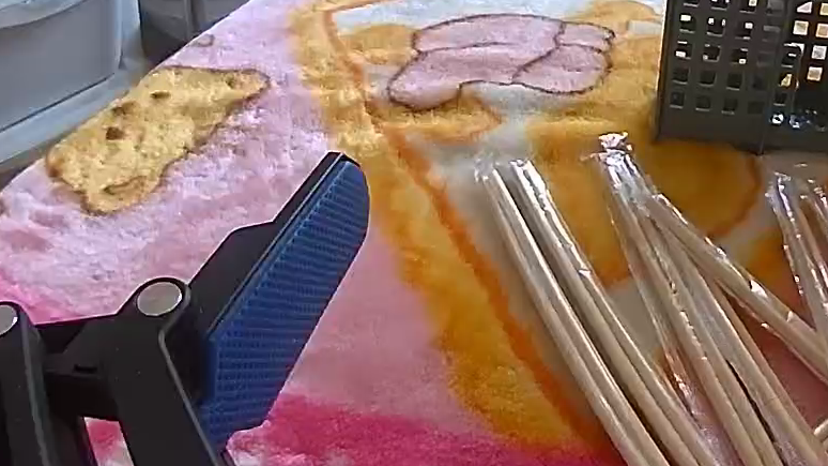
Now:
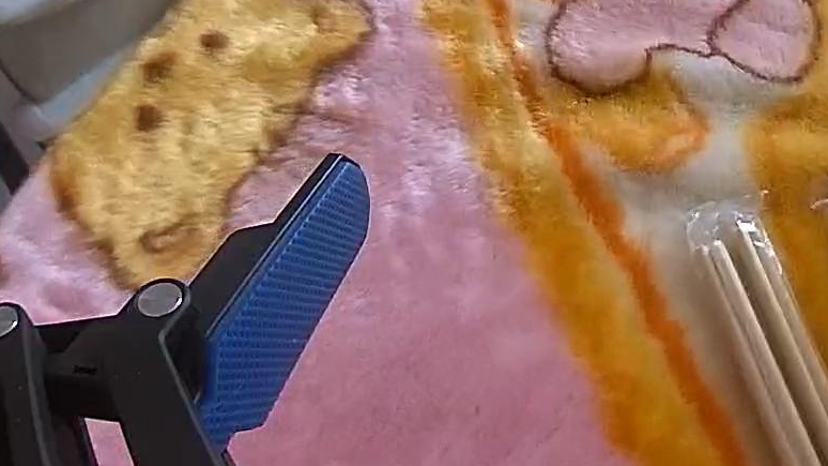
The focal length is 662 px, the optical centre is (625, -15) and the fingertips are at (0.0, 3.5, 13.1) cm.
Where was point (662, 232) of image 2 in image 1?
[457, 175]
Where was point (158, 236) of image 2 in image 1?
[117, 187]
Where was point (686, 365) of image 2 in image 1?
[466, 243]
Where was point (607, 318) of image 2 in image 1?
[410, 217]
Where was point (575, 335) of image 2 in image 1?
[385, 226]
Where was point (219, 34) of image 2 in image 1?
[164, 93]
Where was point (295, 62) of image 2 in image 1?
[216, 104]
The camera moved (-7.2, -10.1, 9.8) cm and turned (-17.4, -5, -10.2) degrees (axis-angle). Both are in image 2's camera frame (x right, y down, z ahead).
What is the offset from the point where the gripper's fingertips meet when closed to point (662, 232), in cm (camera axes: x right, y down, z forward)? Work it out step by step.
Match in image 1: (457, 175)
Lens distortion: small
Without the rotation = (457, 175) rotated by (17.4, 5, 10.2) degrees = (510, -57)
Disparity in y = -57 - 232 = -289 px
Pixels from centre = -57 - (-15) = -42 px
Depth = (focal length · move down - pixels from centre · move ahead) / disparity = (662 · (-10.1) - (-42) · 9.8) / (-289) = (-6686.2 - (-411.6)) / (-289) = -6274.6 / (-289) = 21.7 cm
Right of the camera ≈ 1.3 cm
Down from the camera ≈ 8.5 cm
Offset = (right, down, depth) - fingertips = (1.3, 8.5, 21.7) - (0.0, 3.5, 13.1) = (1.3, 5.0, 8.6) cm
Between the fingers? no
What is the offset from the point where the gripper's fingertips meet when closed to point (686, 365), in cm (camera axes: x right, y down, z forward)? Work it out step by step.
Match in image 1: (466, 243)
Lens distortion: too large to triangulate
Depth by eye ≈ 17.5 cm
Right of the camera ≈ 1.8 cm
Down from the camera ≈ 11.4 cm
Offset = (right, down, depth) - fingertips = (1.8, 11.4, 17.5) - (0.0, 3.5, 13.1) = (1.8, 7.9, 4.4) cm
Between the fingers? no
